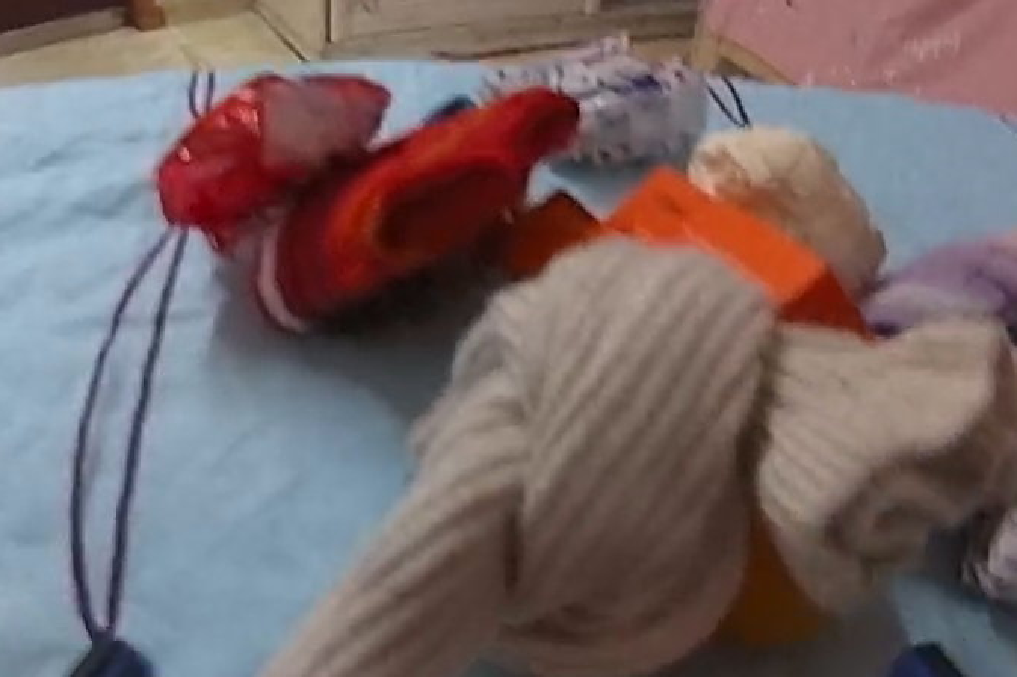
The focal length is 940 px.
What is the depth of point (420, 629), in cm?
12.6
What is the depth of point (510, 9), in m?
2.27
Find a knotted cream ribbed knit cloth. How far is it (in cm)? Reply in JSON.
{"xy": [633, 401], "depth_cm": 12.9}
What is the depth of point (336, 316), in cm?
23.1
